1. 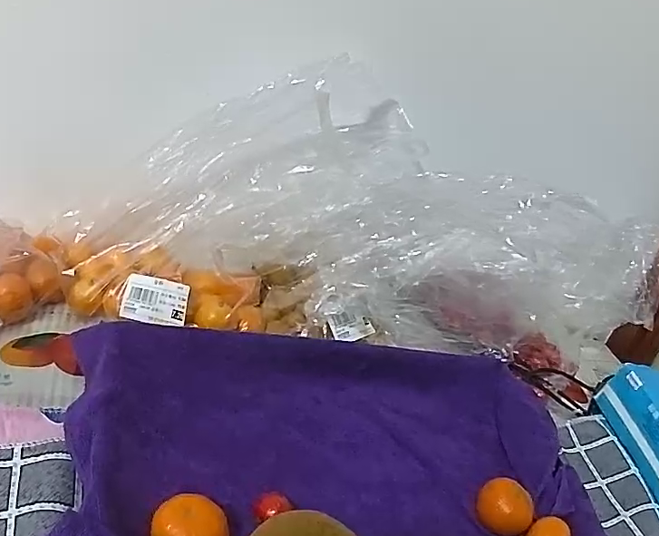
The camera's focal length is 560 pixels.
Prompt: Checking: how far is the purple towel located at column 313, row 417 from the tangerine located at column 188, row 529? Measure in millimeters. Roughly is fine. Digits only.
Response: 156

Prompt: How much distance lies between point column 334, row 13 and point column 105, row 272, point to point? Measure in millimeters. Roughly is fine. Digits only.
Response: 292

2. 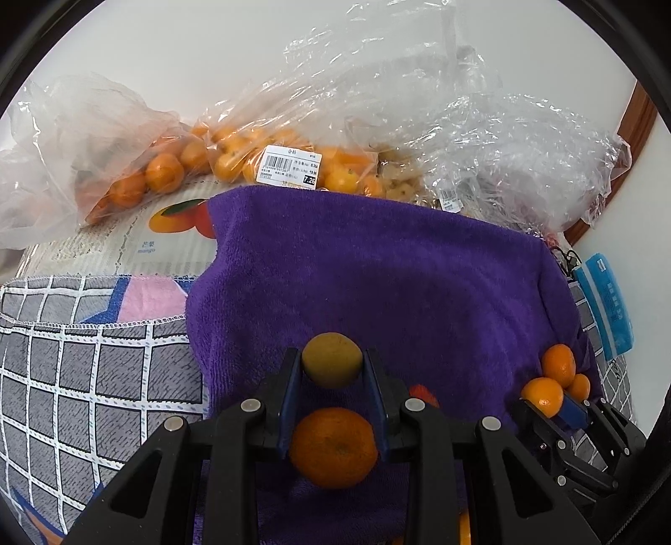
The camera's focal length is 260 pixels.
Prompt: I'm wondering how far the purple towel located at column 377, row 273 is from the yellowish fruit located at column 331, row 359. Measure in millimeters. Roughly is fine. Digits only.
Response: 97

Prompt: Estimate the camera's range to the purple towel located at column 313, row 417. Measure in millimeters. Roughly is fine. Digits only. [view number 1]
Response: 393

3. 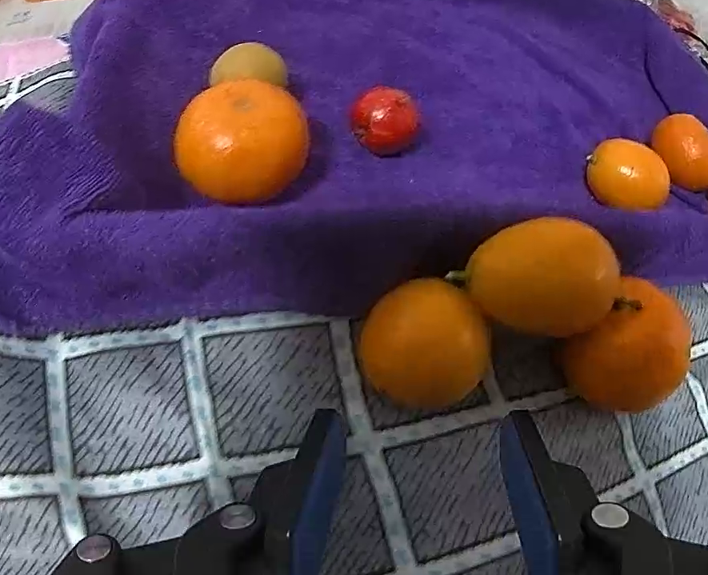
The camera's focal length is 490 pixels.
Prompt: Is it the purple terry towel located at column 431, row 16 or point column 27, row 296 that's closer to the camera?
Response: point column 27, row 296

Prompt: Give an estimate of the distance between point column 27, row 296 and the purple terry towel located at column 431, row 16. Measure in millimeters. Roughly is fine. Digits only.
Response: 236

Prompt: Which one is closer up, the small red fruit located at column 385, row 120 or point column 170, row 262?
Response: point column 170, row 262

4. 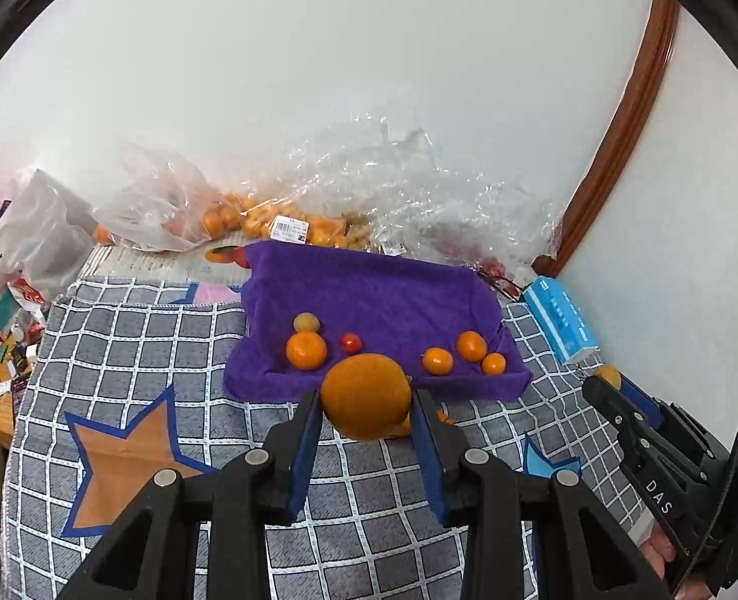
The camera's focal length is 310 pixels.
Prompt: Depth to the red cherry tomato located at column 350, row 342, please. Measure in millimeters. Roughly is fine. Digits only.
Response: 334

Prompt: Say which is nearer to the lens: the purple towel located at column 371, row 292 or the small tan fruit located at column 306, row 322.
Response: small tan fruit

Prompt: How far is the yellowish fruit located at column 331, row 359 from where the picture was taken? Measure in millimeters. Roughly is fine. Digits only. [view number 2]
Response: 107

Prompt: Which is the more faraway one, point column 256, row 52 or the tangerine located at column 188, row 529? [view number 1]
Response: point column 256, row 52

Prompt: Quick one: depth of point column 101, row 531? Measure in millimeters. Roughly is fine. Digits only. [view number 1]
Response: 223

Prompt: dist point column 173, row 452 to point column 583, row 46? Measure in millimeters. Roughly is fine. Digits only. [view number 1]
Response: 550

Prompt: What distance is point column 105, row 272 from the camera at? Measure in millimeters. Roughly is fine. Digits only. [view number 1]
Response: 429

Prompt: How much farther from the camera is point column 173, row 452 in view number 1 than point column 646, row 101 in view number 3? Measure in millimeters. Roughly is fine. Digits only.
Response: 74

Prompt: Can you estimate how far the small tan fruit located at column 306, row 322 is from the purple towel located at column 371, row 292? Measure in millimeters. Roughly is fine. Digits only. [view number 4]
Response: 129

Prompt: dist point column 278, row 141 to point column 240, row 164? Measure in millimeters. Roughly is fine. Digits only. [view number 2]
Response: 41

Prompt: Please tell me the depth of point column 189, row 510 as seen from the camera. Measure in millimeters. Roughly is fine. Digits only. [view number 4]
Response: 57

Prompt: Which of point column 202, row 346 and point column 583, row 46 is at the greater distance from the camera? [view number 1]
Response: point column 583, row 46

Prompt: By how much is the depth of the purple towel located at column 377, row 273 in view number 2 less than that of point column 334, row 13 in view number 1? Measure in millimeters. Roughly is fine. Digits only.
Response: 267

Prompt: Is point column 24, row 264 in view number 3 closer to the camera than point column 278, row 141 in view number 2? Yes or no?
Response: Yes

